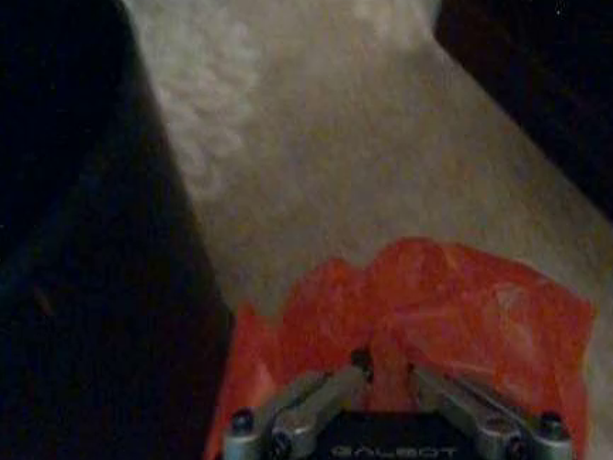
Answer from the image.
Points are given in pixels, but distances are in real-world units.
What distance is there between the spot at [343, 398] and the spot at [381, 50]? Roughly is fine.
around 540 mm
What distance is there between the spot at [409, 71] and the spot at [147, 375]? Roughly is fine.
around 464 mm
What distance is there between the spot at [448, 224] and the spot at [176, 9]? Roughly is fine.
around 503 mm
